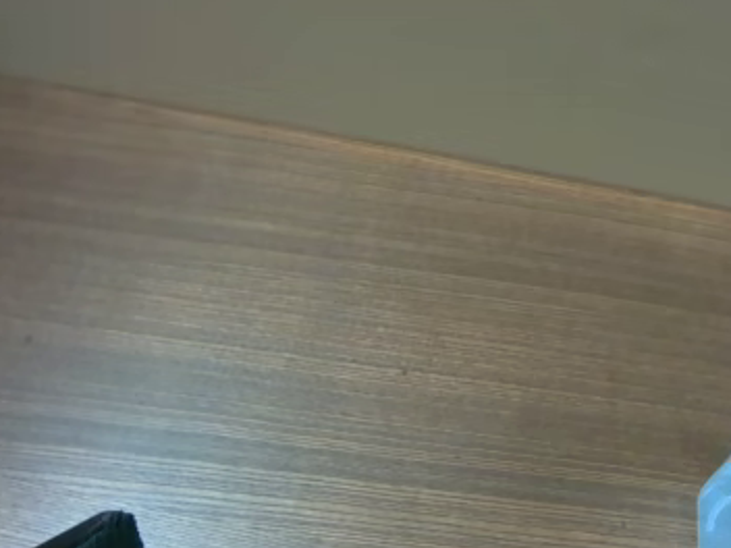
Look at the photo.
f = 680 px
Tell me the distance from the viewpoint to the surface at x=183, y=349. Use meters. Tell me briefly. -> In this image, the depth of the surface at x=183, y=349 is roughly 0.404 m.
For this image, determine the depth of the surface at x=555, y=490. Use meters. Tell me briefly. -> The range from the camera to the surface at x=555, y=490 is 0.339 m.
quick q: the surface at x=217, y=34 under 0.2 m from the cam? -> No
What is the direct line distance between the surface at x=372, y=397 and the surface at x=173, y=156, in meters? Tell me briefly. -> The estimated distance from the surface at x=173, y=156 to the surface at x=372, y=397 is 0.237 m.
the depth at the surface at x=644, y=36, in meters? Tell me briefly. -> The camera is separated from the surface at x=644, y=36 by 0.379 m.
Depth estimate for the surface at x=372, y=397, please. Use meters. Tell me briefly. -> The surface at x=372, y=397 sits 0.379 m from the camera.
